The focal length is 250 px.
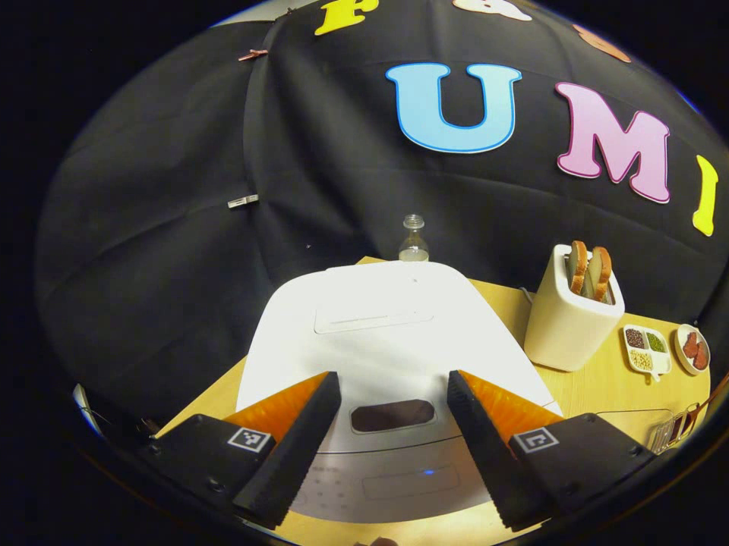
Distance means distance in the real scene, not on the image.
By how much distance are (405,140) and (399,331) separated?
525 mm

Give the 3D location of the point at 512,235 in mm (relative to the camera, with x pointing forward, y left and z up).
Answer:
(496, -349, 106)

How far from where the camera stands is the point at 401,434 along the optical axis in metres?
0.12

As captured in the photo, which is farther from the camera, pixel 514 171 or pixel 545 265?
pixel 545 265

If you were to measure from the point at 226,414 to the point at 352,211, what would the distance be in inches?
24.94

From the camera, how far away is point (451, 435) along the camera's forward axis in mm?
115

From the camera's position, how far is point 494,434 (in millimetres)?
69

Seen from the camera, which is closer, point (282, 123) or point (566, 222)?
point (566, 222)

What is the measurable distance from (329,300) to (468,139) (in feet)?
1.62

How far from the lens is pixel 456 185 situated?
50.8 centimetres

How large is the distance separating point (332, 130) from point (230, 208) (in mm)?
437

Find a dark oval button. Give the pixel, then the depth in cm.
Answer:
(393, 415), 13.7 cm

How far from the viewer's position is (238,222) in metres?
0.75

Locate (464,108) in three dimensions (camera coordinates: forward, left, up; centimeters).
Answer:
(39.6, -21.0, 43.0)

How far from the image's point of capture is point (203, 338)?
708mm

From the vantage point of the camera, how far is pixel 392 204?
0.61 metres

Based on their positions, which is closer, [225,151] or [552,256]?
[552,256]

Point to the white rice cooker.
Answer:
(389, 334)

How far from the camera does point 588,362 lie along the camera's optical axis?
28.7cm
